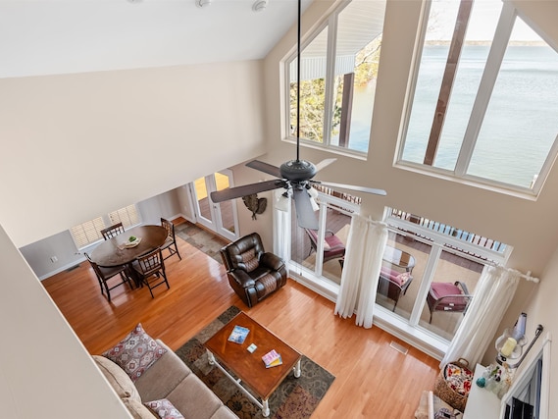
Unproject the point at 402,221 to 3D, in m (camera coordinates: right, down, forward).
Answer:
(1.82, 0.17, 4.24)

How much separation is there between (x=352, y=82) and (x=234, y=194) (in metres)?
2.74

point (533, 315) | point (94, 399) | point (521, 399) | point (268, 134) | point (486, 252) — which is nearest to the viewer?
point (94, 399)

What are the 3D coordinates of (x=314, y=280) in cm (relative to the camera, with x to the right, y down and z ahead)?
(71, 139, 576)

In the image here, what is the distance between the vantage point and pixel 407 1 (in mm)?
3157

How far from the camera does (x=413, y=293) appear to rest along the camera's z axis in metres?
4.84

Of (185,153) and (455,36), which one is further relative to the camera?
(185,153)

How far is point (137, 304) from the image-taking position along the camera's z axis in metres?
5.64

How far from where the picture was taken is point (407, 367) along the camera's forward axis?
4.36 metres

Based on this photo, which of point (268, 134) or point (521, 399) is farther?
point (268, 134)

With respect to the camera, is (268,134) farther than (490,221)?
Yes

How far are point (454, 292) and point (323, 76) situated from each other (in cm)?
379

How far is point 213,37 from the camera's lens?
3.49m

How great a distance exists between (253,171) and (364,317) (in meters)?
3.35

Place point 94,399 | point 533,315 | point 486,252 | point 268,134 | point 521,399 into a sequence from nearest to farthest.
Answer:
point 94,399, point 521,399, point 533,315, point 486,252, point 268,134

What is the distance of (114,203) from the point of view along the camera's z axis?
12.0 feet

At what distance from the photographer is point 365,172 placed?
4160 mm

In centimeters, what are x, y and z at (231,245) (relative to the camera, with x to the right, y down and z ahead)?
(-90, 70, 567)

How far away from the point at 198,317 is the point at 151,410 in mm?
2307

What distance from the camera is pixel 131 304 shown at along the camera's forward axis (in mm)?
5645

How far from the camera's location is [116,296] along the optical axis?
5847mm

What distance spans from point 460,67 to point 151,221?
7.52m

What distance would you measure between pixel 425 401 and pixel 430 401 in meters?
0.19
